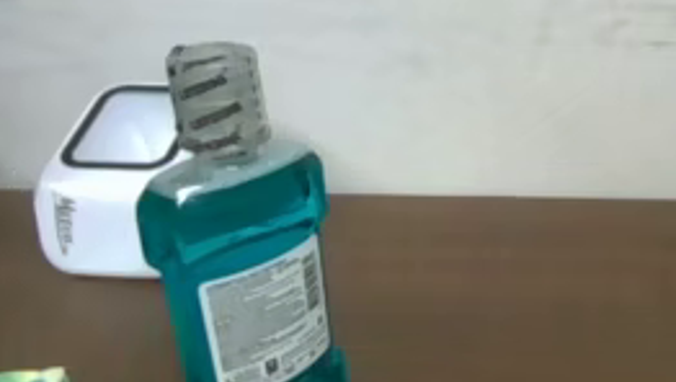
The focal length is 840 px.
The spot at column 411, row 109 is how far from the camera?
61.8 cm

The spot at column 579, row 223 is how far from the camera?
57.3 cm

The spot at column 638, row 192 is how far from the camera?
60.2 cm

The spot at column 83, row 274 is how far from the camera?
56.6 cm

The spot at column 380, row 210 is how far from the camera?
62.0 cm

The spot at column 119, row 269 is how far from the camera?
54.5 cm

